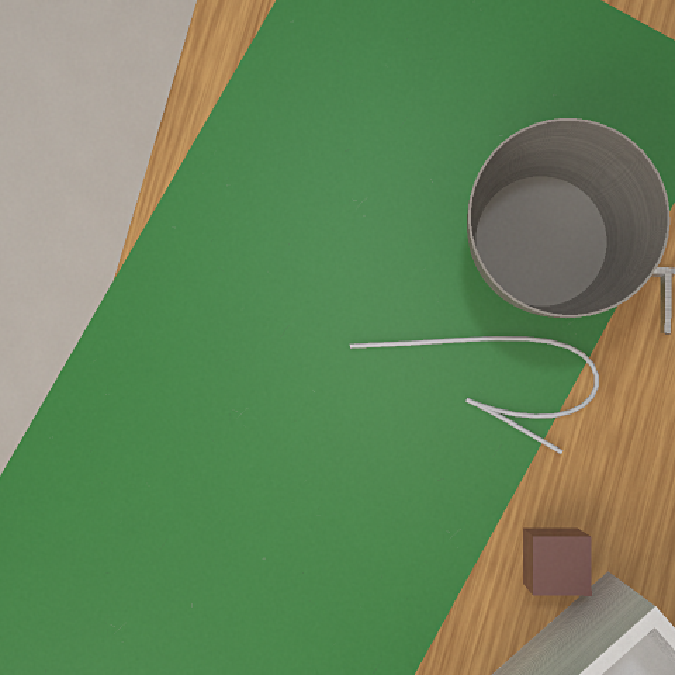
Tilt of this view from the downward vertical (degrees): 4
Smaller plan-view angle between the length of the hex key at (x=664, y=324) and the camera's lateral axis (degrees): 88
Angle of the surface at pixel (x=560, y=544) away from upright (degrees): 90
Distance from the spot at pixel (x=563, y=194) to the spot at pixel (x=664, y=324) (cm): 10.7
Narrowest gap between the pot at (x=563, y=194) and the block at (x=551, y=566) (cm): 13.5
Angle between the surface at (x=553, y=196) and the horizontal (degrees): 0
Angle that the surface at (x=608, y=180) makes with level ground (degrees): 80
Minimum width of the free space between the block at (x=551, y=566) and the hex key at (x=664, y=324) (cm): 13.8
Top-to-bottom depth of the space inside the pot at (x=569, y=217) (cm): 8.6
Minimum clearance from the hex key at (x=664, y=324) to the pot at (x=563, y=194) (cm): 2.5
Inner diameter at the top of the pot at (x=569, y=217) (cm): 11.2
